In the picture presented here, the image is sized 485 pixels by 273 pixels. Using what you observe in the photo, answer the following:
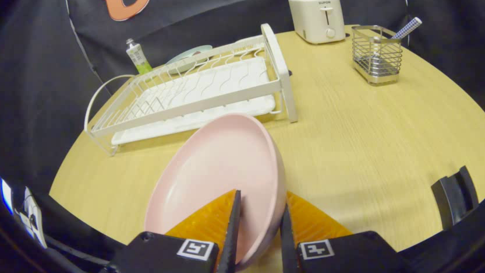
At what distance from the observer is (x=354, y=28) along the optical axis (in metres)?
0.237

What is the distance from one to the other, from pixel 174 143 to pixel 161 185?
0.112 metres

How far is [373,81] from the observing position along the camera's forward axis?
9.75 inches

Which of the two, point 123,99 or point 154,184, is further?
point 123,99

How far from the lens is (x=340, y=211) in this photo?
15.1 cm

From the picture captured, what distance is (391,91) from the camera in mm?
231

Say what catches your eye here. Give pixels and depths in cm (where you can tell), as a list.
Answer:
- checked handle (408, 28)
- pale green dish (188, 54)
- pink plate (218, 170): 19.9 cm
- wooden table (378, 137): 19.0 cm
- metal wire basket (377, 54)
- white toaster (317, 18): 36.3 cm

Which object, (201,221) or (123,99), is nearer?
(201,221)

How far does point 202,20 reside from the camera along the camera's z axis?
2.148ft

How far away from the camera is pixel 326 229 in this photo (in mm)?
85

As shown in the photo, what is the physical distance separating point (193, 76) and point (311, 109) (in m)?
0.343

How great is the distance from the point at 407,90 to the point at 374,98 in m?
0.078

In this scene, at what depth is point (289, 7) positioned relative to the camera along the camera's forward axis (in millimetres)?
586

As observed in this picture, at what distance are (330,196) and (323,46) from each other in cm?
46.5

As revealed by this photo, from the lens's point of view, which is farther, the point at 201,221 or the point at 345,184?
the point at 345,184

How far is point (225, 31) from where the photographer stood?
69.4 centimetres

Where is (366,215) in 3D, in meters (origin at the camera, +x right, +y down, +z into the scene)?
(0.115, 0.093, 0.135)

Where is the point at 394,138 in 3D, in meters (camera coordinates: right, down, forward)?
(0.190, 0.009, 0.179)
